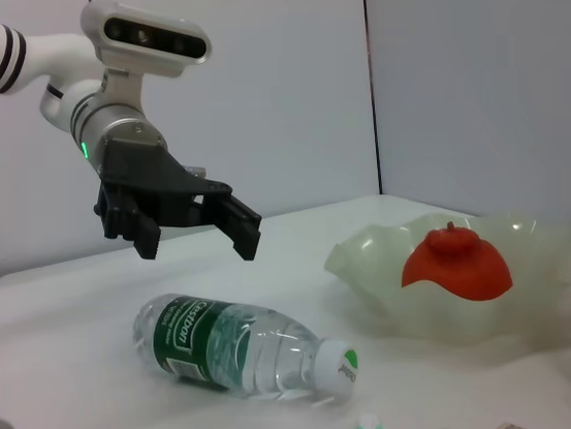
- lens-to-spot at pixel x=361, y=16 distance (centimetres): 97.2
- the spot at pixel x=250, y=313 depth value (centimetres): 44.5
- closer one (the spot at pixel x=110, y=378, the spot at pixel x=123, y=193): spot at pixel x=123, y=193
- the spot at pixel x=126, y=340 distance to camera (centimetres): 57.0
